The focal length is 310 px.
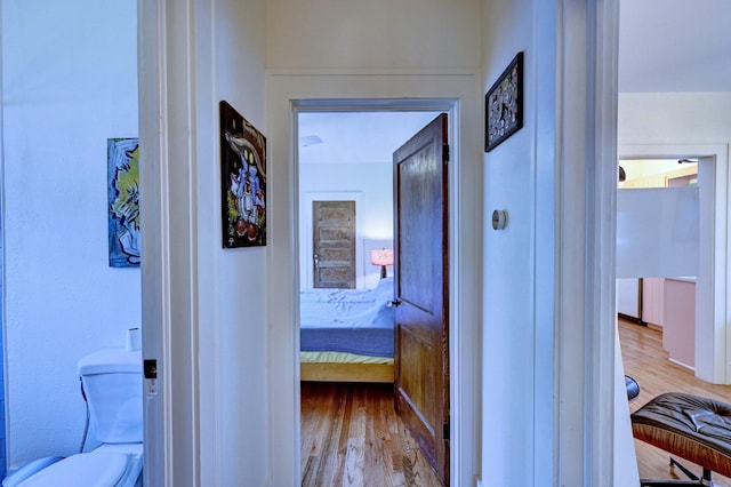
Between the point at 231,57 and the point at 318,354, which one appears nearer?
the point at 231,57

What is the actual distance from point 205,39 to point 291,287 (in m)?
1.08

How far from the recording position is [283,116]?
156 cm

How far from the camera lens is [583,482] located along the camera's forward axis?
797 millimetres

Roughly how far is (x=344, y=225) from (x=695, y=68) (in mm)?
4312

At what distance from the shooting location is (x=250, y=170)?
1312 millimetres

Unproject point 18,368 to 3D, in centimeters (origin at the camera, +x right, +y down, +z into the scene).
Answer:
(-169, 61, 150)

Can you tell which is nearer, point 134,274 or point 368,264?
point 134,274

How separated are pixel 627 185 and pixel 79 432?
6.41 metres

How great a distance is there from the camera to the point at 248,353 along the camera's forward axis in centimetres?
132

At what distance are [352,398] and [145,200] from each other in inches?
95.3

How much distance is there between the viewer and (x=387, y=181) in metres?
5.26

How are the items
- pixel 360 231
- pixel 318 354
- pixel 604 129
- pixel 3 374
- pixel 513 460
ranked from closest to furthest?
pixel 604 129 → pixel 513 460 → pixel 3 374 → pixel 318 354 → pixel 360 231

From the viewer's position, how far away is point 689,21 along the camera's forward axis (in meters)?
1.70

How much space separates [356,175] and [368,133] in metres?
1.70

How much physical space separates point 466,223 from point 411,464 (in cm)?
153

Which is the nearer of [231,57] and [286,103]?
[231,57]

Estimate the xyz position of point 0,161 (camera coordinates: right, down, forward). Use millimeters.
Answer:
(-1726, -386, 1452)

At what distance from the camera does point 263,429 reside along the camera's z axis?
1.49 meters

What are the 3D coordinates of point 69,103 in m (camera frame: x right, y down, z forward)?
(-1.42, -0.67, 1.47)

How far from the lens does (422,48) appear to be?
61.1 inches

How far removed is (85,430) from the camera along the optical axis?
1.50 meters

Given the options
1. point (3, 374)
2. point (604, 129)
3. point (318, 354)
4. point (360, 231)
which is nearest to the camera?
point (604, 129)
